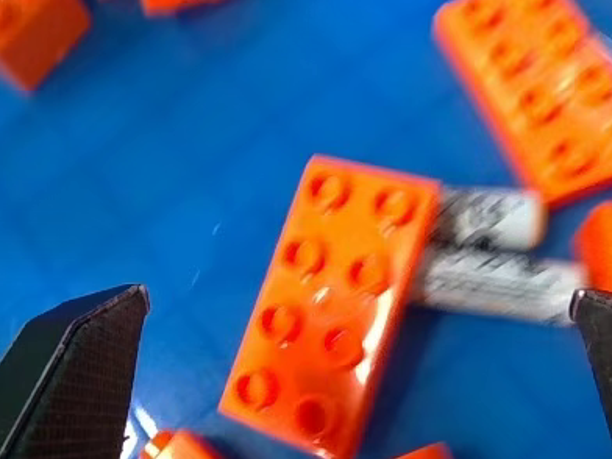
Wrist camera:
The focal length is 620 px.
Please identify which of the point at 108,320 and the point at 450,395 is nearest the camera.
The point at 108,320.
Where along the depth axis is the point at 569,144, counting from the camera (m)?
~0.150 m.
Estimate depth: the point at 545,125. Measure in m.
~0.153 m.
